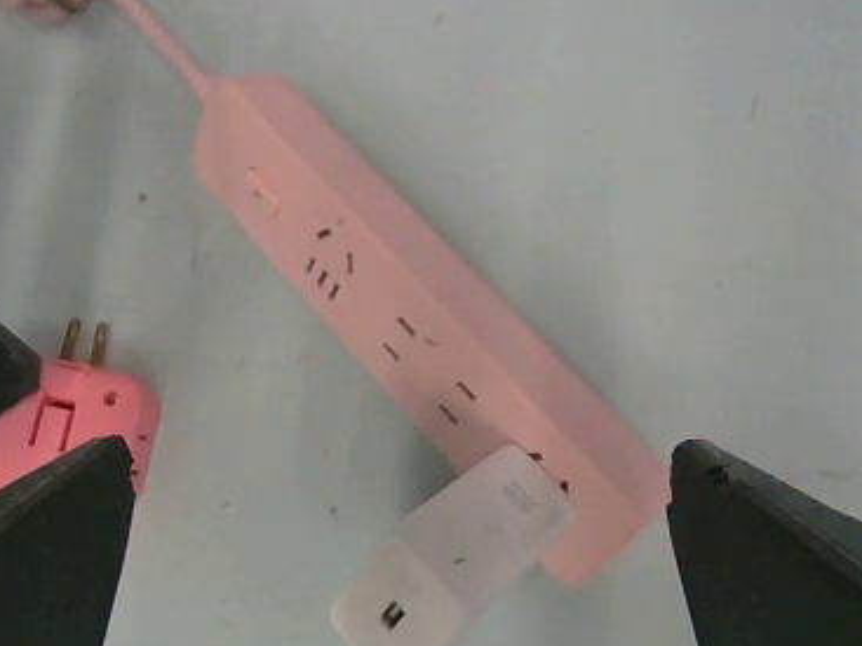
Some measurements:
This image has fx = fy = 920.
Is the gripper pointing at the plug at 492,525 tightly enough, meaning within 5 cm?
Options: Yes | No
No
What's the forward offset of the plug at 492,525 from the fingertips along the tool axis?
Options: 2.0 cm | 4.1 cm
4.1 cm
